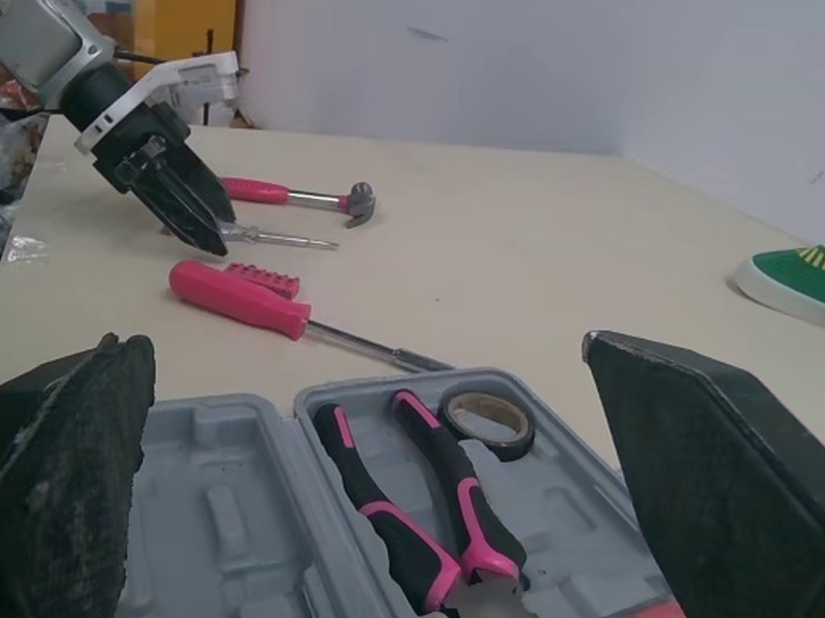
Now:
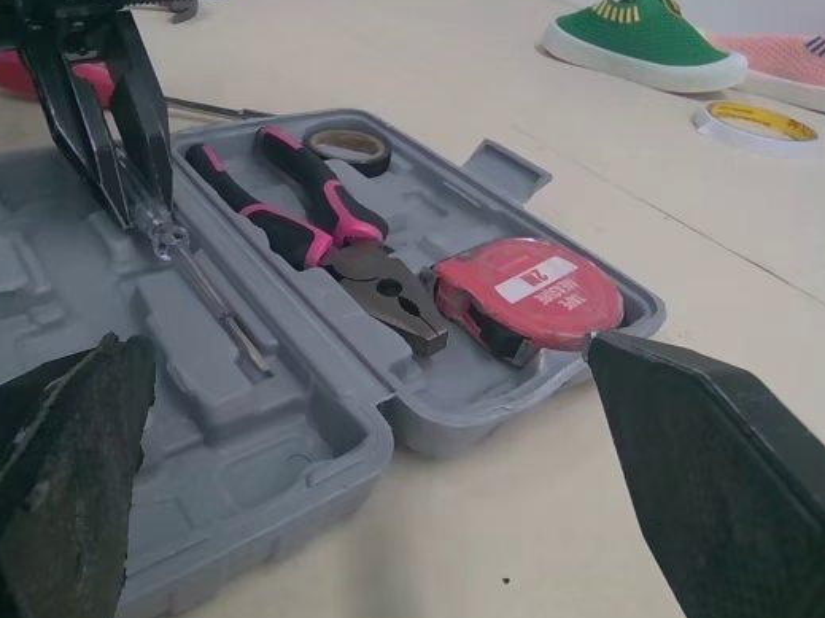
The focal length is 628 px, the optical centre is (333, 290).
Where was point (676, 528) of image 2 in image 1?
on the gripper
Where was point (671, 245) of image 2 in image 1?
out of view
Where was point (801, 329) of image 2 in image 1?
out of view
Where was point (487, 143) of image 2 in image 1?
hidden
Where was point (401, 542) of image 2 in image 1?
out of view
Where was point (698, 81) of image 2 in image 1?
out of view
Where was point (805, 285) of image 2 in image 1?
out of view
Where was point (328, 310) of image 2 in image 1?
out of view
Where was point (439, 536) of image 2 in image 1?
out of view
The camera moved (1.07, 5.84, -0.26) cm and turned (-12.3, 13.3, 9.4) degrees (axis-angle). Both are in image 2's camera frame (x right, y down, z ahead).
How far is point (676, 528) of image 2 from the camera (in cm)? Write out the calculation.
Same point in image 1: it moves with the camera, so can't triangulate
Estimated depth ~ 7.5 cm
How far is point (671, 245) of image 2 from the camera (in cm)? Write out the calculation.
Same point in image 1: out of view, so can't triangulate
Estimated depth ~ 30.1 cm
